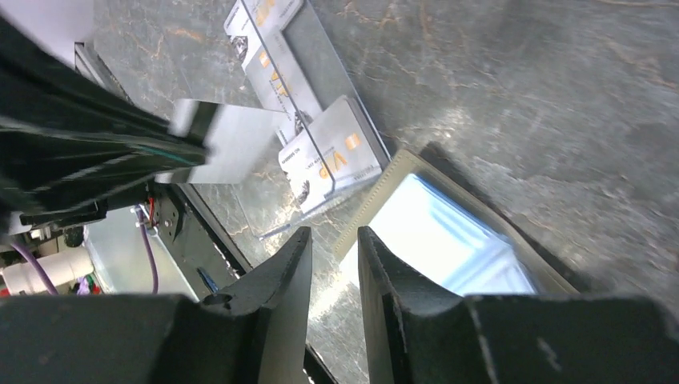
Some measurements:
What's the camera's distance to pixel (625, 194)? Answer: 15.4 centimetres
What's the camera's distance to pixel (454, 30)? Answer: 18.6 centimetres
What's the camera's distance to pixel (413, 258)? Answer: 21.2 centimetres
